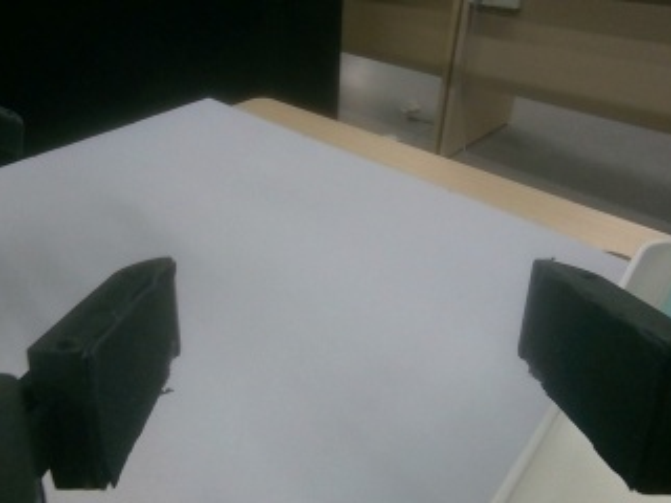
Tell me how far it is between the spot at column 374, row 116 and the spot at column 122, row 55.
[a] 137 centimeters [b] 213 centimeters
[a]
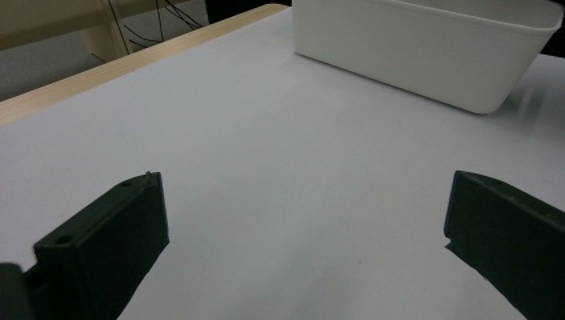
Tell me how far it is between the spot at column 99, row 218 and the spot at column 323, row 182.
[a] 72 centimeters [b] 20 centimeters [c] 38 centimeters
[b]
